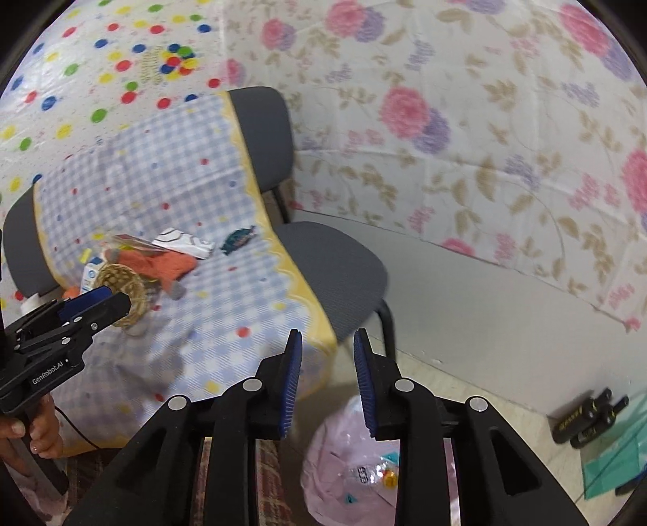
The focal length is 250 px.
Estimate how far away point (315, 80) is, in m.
0.47
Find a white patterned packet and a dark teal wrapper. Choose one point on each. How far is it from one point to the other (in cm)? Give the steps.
White patterned packet: at (183, 241), depth ≈ 45.8 cm
Dark teal wrapper: at (238, 239), depth ≈ 47.8 cm
Difference in the image plane ≈ 12.2 cm
Depth difference = 47.8 - 45.8 = 2.0 cm
Straight-line distance = √(difference in the image plane² + depth difference²) = √(12.2² + 2.0²) = 12.4 cm
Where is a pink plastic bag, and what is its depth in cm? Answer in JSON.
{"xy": [355, 464], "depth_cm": 33.8}
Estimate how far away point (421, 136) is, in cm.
40.2
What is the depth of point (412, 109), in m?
0.38
